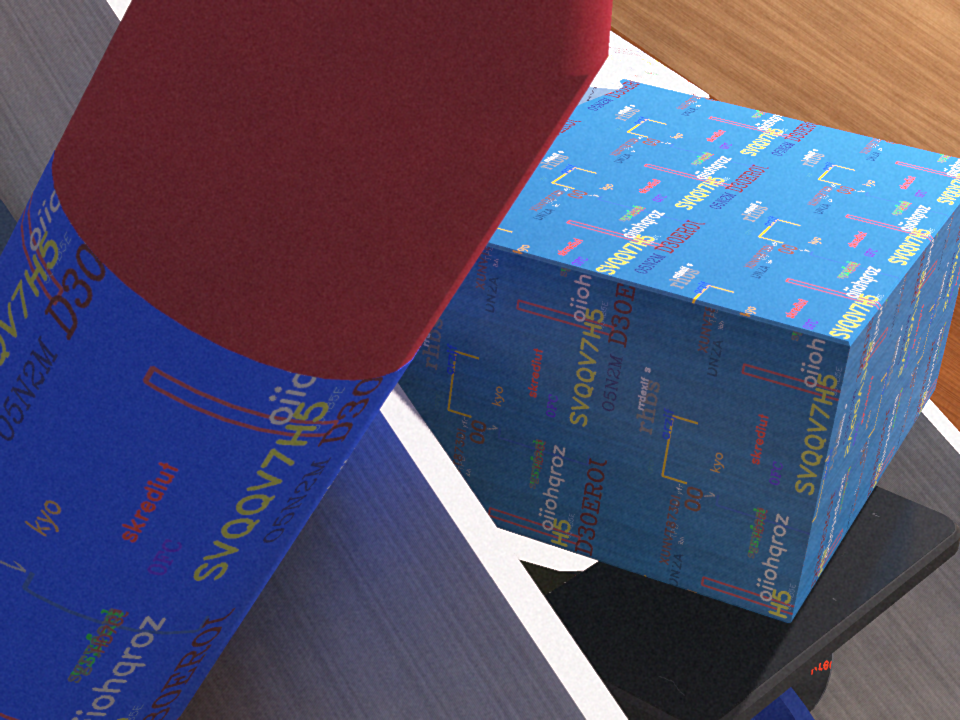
does the spot at pixel column 474, row 453 sit closer to the lens than the spot at pixel column 433, row 315 does
No.
Is the spot at pixel column 95, row 275 farther from the camera than the box seen at column 697, row 341, or is it the other way around? Answer in a sentence.
Seen from the camera, of the spot at pixel column 95, row 275 and the box seen at column 697, row 341 the further one is the box seen at column 697, row 341.
Guess how far the spot at pixel column 256, row 609 is from the lens. Answer in a sentence.
In this image, the depth of the spot at pixel column 256, row 609 is roughly 49.8 cm.
the depth at the spot at pixel column 276, row 646? Answer in a sentence.
Relative to the camera, the spot at pixel column 276, row 646 sits at a depth of 49.1 cm.
From the camera, how far is the spot at pixel column 74, row 583? Answer in a sentence.
The camera sees the spot at pixel column 74, row 583 at a depth of 41.5 cm.
Give the depth of the spot at pixel column 162, row 396 relative to the camera. Answer in a sentence.
The spot at pixel column 162, row 396 appears at a camera distance of 39.1 cm.
For the log: distance between the box seen at column 697, row 341 and the spot at pixel column 433, row 315? Answer in a sentence.
The distance of the box seen at column 697, row 341 from the spot at pixel column 433, row 315 is about 8.8 cm.
